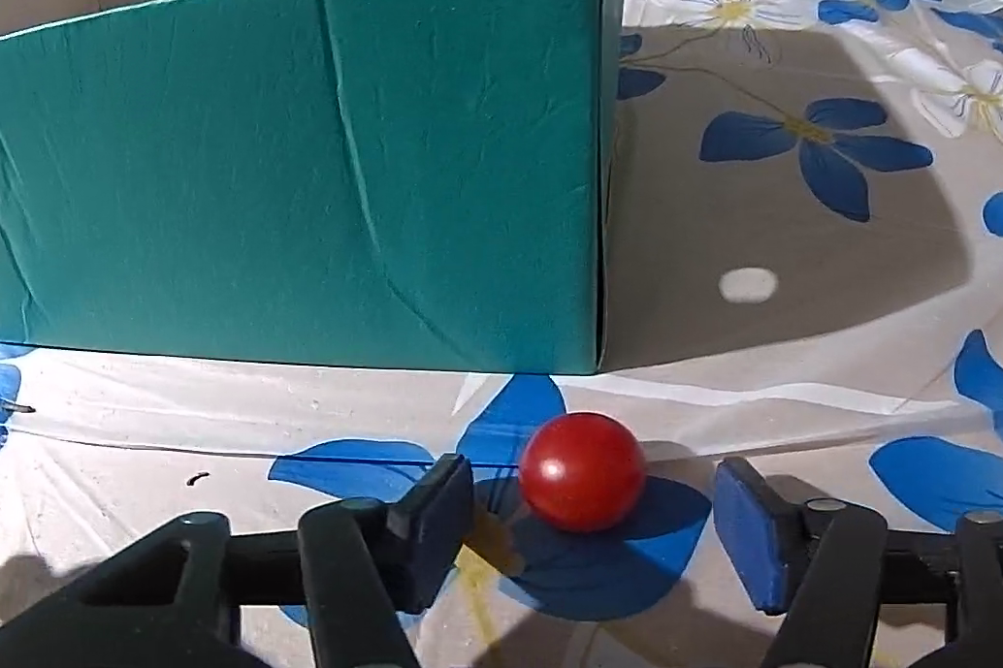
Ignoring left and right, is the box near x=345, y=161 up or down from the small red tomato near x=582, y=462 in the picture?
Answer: up
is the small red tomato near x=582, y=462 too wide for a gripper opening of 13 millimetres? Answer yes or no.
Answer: yes
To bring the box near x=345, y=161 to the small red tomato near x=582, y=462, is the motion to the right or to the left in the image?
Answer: right
